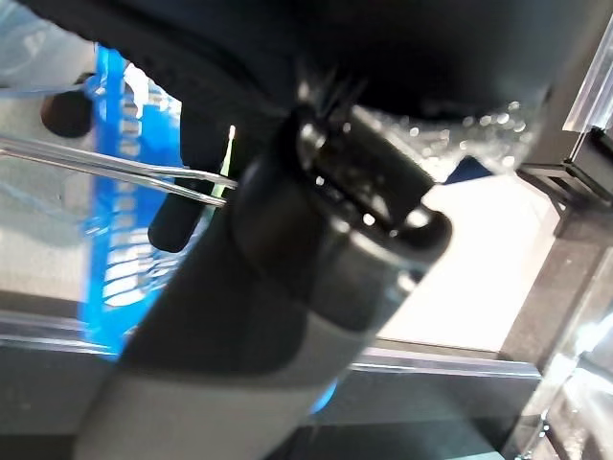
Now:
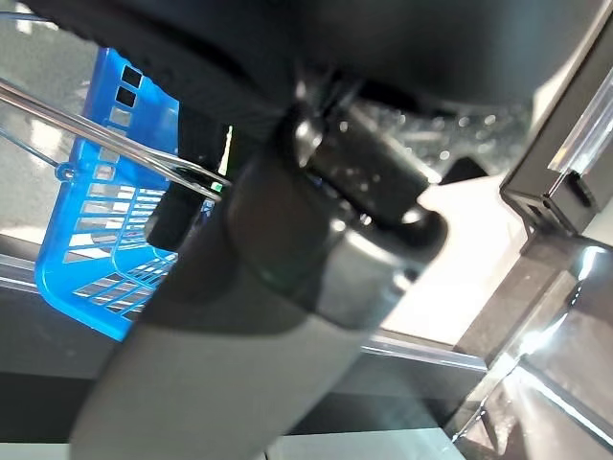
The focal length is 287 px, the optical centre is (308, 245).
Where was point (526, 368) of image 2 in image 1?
[588, 368]
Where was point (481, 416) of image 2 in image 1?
[545, 432]
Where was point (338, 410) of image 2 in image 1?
[365, 444]
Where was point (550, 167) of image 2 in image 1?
[565, 128]
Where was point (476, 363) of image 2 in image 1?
[526, 370]
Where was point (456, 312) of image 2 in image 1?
[492, 313]
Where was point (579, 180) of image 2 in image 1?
[604, 137]
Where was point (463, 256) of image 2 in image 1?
[486, 247]
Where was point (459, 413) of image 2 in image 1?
[517, 431]
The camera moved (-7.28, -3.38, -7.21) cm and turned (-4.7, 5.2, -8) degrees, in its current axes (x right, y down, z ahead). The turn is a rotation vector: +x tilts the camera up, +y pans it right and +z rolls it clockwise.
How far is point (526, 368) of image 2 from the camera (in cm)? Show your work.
In image 1: (588, 368)
Lens distortion: small
Corrected for the turn = (588, 368) rotated by (4.7, -5.2, 8) degrees = (518, 365)
Parallax in x = 518 - 526 = -8 px, too small to triangulate
Depth ≈ 112.1 cm
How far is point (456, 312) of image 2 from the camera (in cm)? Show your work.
In image 1: (492, 313)
Lens distortion: small
Corrected for the turn = (492, 313) rotated by (4.7, -5.2, 8) degrees = (446, 307)
Parallax in x = 446 - 456 = -10 px
Pixels from centre = 446 - 308 = 138 px
Depth = (focal length × move right - pixels from centre × move ahead) / parallax = (287 × (-7.28) - 138 × (-7.21)) / (-10) = (-2089.36 - (-994.98)) / (-10) = -1094.38 / (-10) = 109.4 cm
